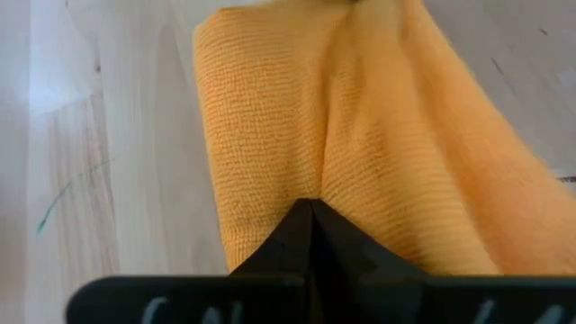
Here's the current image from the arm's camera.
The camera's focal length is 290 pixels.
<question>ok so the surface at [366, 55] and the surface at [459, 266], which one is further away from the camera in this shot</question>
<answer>surface at [366, 55]</answer>
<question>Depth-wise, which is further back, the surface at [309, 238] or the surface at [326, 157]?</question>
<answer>surface at [326, 157]</answer>
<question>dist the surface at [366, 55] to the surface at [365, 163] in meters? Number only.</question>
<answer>0.045</answer>
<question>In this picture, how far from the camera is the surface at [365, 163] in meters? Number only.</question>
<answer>0.099</answer>
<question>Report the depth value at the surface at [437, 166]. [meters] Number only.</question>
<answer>0.095</answer>
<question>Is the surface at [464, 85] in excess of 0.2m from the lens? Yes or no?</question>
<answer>no</answer>
